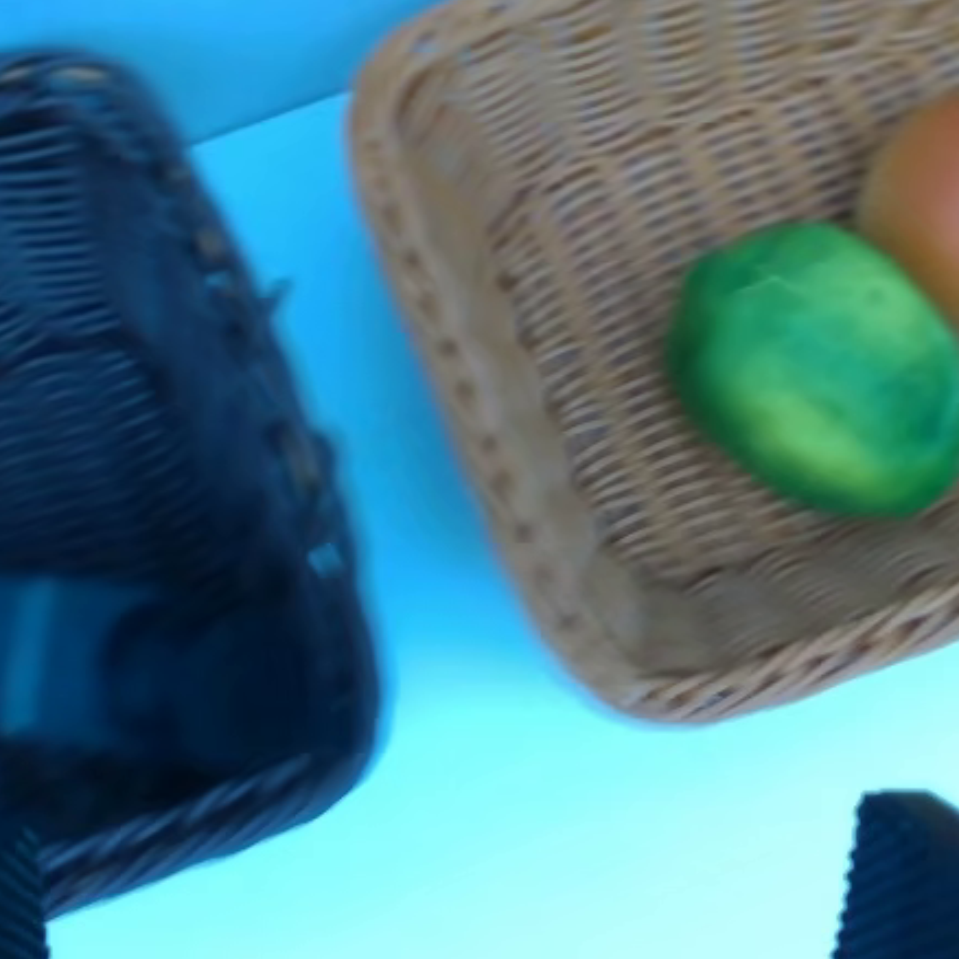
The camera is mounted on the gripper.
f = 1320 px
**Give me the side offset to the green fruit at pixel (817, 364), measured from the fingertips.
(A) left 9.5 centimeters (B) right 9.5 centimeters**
(B) right 9.5 centimeters

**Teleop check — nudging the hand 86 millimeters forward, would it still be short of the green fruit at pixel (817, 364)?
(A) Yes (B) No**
(A) Yes

